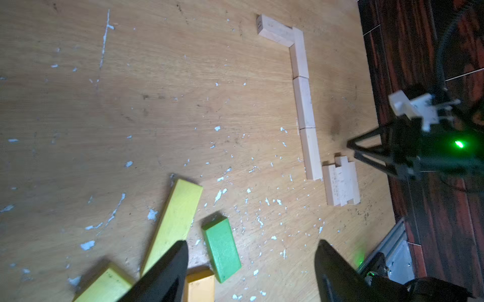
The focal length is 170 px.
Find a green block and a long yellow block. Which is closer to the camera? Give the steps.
Green block: at (217, 231), depth ≈ 19.5 cm
Long yellow block: at (113, 283), depth ≈ 14.1 cm
Comparison: 14.1 < 19.5
Closer: long yellow block
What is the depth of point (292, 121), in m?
0.310
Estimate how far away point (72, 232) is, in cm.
14.0
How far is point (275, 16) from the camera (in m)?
0.314
